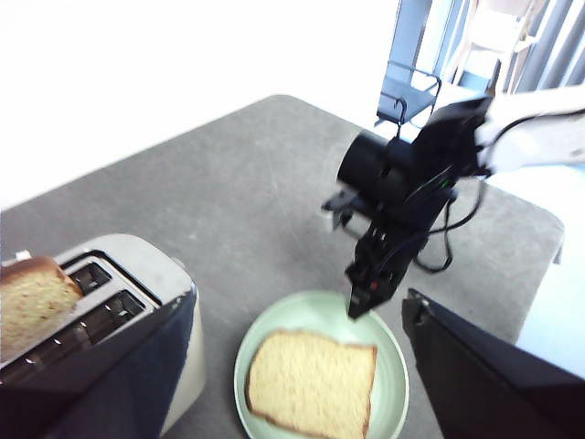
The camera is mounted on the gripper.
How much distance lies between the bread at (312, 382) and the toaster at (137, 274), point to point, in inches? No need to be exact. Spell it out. Ten inches
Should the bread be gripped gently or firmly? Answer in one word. Gently
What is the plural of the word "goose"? The plural of "goose" is "geese".
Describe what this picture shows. A black robot arm reaches over a grey table that holds a toaster and a green plate with a slice of bread.
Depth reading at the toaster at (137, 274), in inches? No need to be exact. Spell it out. Seventeen inches
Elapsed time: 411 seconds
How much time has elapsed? 411 seconds have elapsed.
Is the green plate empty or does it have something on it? The green plate has a slice of bread on it.
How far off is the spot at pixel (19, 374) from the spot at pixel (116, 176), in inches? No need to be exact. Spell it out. Twenty-two inches
